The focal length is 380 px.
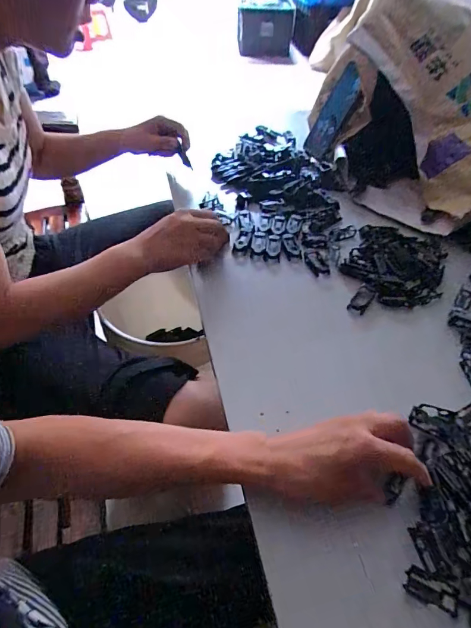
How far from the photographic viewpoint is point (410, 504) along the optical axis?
339mm

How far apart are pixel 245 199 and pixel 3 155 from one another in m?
0.36

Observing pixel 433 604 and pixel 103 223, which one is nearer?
pixel 433 604

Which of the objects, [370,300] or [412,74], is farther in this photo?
[412,74]

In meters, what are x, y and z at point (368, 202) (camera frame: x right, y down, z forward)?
(0.233, -0.196, 0.674)

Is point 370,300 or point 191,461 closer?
point 191,461

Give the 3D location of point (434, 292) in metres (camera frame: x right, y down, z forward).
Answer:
(0.271, -0.030, 0.523)

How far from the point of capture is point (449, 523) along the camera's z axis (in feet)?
1.08

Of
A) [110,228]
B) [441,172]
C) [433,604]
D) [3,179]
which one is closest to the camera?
[433,604]

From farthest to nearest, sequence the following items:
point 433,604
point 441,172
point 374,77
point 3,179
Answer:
1. point 374,77
2. point 441,172
3. point 3,179
4. point 433,604

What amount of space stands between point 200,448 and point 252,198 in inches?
18.47

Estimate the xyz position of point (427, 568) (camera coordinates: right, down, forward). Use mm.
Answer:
(156, 206, 310)

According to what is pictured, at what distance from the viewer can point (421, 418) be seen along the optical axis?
1.304ft

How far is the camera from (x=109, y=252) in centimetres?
50.6

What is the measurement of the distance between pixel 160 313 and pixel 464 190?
29.55 inches

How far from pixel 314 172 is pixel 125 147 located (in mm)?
361

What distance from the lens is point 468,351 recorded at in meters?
0.46

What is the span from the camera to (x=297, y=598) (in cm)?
31.5

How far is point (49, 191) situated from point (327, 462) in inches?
43.24

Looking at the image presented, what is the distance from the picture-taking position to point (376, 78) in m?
0.69

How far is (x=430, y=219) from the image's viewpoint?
619mm

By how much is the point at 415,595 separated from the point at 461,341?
28.6cm

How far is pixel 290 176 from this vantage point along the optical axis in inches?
27.44
